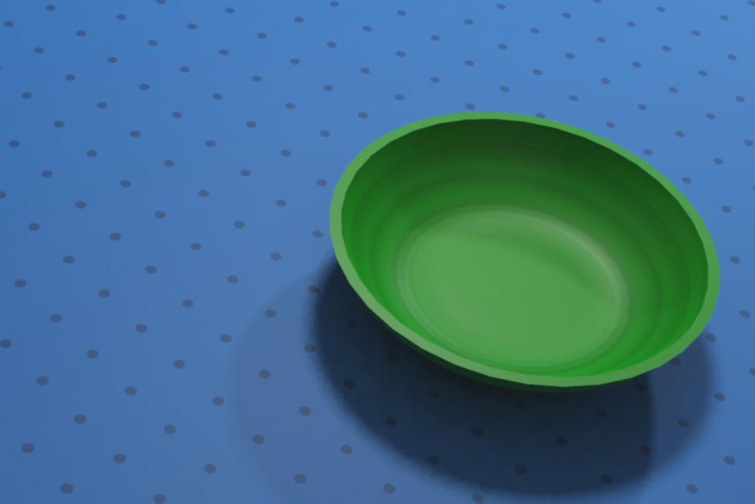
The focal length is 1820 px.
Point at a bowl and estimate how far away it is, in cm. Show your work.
Pixel: (524, 251)
Opposite edges: (331, 204), (716, 301)
Apparent size = √((716 - 331)² + (301 - 204)²) = 397 px
Physical size ≈ 10.1 cm
Distance = focal length × physical size / apparent size = 1820 × 10.1 / 397 = 46.3 cm
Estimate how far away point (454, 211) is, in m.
0.495
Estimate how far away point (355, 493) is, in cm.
42.5
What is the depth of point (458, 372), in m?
0.435
